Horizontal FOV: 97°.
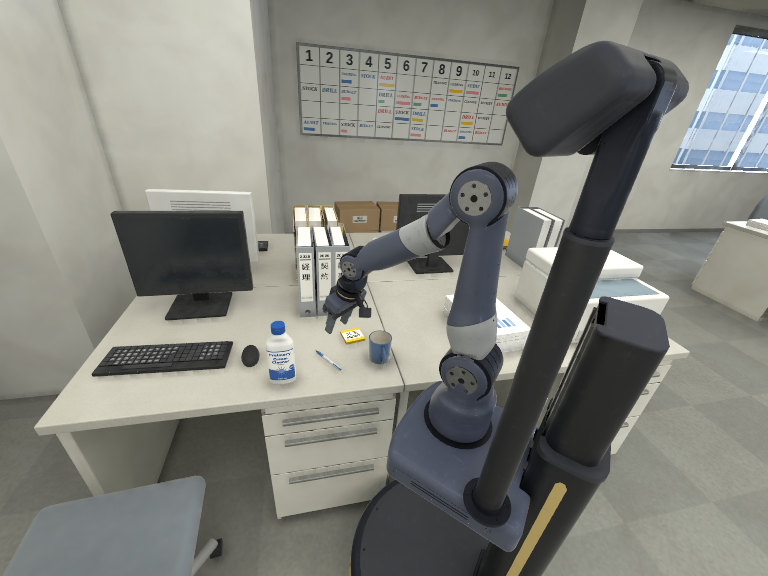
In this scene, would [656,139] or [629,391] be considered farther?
[656,139]

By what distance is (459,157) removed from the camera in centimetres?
402.2

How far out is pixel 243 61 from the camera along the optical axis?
187.1 cm

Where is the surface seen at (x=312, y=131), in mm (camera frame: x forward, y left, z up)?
(3529, 743, 1627)

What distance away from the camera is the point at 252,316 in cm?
136.7

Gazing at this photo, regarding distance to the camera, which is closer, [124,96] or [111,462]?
[111,462]

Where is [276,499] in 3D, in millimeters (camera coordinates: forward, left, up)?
(1286, 407, -801)

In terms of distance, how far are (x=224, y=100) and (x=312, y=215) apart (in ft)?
3.27

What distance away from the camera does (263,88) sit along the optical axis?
226.6 cm

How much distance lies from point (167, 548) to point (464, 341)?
925 mm

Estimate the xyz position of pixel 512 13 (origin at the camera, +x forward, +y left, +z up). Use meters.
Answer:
(3.419, -1.294, 2.765)

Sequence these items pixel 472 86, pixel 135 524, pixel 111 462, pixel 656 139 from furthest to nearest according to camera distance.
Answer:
1. pixel 656 139
2. pixel 472 86
3. pixel 111 462
4. pixel 135 524

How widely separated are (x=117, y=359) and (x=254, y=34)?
1841 mm

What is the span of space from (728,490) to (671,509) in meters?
0.37

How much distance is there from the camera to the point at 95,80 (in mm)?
1776

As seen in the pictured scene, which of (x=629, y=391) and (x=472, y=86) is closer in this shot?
(x=629, y=391)

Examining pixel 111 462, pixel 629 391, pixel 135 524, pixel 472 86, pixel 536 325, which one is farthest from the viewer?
pixel 472 86

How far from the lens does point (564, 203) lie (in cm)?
406.5

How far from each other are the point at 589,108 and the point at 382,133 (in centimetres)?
372.7

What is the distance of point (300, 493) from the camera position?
51.19 inches

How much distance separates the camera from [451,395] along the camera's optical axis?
0.72 metres

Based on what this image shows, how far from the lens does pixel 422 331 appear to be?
135.8 cm

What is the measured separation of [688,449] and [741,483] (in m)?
0.22
